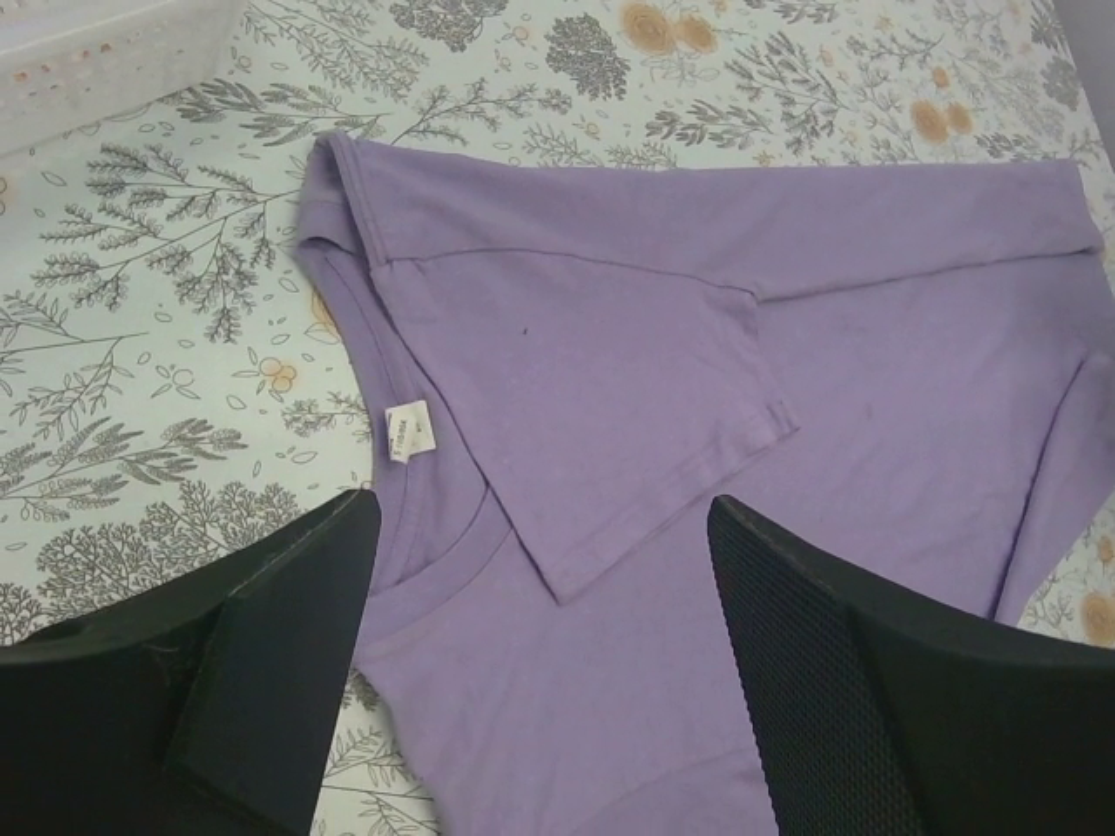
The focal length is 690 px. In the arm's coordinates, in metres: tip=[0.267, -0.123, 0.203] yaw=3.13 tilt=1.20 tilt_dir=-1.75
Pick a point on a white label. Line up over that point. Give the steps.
White label: at (408, 422)
Where the gripper would land: (383, 567)
Offset right in the picture ≈ 0.006 m
Offset up in the picture ≈ 0.068 m
Picture right, in the arm's axes = (cos(yaw), sin(yaw)) = (cos(3.13), sin(3.13)) = (-1.000, 0.012)
Picture up, in the arm's axes = (-sin(yaw), cos(yaw)) = (-0.012, -1.000)
Move = offset right × picture right + offset up × picture up = 0.006 × (-1.000, 0.012) + 0.068 × (-0.012, -1.000) = (-0.007, -0.068) m
Goal = tip + move = (0.267, -0.123) + (-0.007, -0.068) = (0.260, -0.191) m
Distance to move = √((-0.007)² + (-0.068)²) = 0.068 m
Lined up already (within 0.02 m)? 0.068 ≥ 0.02, so no
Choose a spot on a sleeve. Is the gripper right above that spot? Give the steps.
Sleeve: at (779, 234)
Where the gripper would land: (383, 567)
Offset right in the picture ≈ 0.242 m
Offset up in the picture ≈ 0.226 m
Picture right, in the arm's axes = (cos(yaw), sin(yaw)) = (cos(3.13), sin(3.13)) = (-1.000, 0.012)
Picture up, in the arm's axes = (-sin(yaw), cos(yaw)) = (-0.012, -1.000)
Move = offset right × picture right + offset up × picture up = 0.242 × (-1.000, 0.012) + 0.226 × (-0.012, -1.000) = (-0.245, -0.223) m
Goal = tip + move = (0.267, -0.123) + (-0.245, -0.223) = (0.022, -0.346) m
Distance to move = √((-0.245)² + (-0.223)²) = 0.331 m
Lined up (within 0.02 m)? 0.331 ≥ 0.02, so no
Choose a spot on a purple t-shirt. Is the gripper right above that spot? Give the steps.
Purple t-shirt: at (861, 352)
Where the gripper would land: (383, 567)
Offset right in the picture ≈ 0.306 m
Offset up in the picture ≈ 0.153 m
Picture right, in the arm's axes = (cos(yaw), sin(yaw)) = (cos(3.13), sin(3.13)) = (-1.000, 0.012)
Picture up, in the arm's axes = (-sin(yaw), cos(yaw)) = (-0.012, -1.000)
Move = offset right × picture right + offset up × picture up = 0.306 × (-1.000, 0.012) + 0.153 × (-0.012, -1.000) = (-0.308, -0.149) m
Goal = tip + move = (0.267, -0.123) + (-0.308, -0.149) = (-0.041, -0.272) m
Distance to move = √((-0.308)² + (-0.149)²) = 0.342 m
Lined up (within 0.02 m)? 0.342 ≥ 0.02, so no
